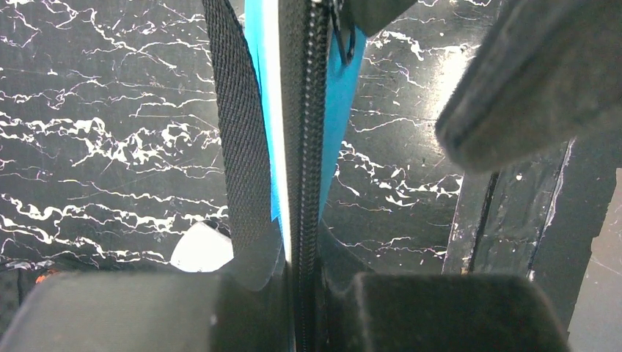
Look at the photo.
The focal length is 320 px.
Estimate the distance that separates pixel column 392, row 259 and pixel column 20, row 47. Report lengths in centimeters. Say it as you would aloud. Sixty centimetres.
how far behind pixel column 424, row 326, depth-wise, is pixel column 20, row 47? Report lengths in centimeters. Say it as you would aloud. Forty-two centimetres.
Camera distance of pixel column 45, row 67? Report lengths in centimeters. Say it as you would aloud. Forty-five centimetres.
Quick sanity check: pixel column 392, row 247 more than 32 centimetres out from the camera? Yes.
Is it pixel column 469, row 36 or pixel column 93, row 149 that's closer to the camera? Pixel column 469, row 36.
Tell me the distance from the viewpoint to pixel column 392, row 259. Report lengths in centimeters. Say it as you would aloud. Forty-one centimetres.
